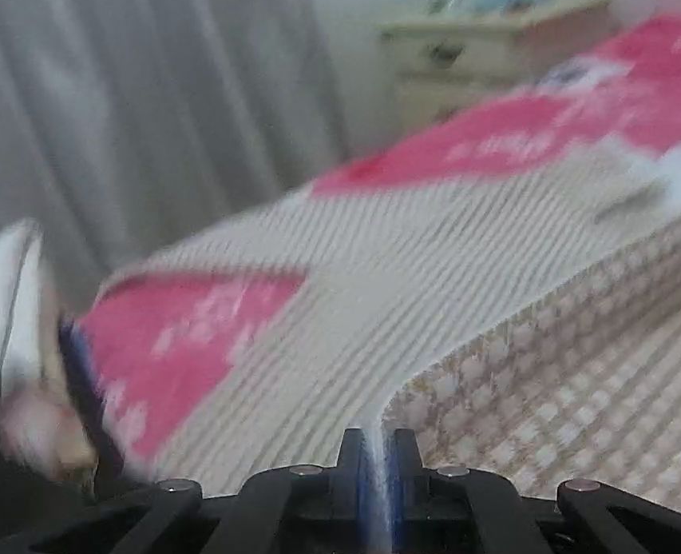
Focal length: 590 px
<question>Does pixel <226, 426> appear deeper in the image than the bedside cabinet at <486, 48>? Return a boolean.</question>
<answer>False</answer>
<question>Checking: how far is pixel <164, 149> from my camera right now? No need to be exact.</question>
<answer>5 ft</answer>
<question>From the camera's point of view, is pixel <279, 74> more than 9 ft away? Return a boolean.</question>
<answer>False</answer>
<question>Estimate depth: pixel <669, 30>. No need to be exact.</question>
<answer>3 ft</answer>
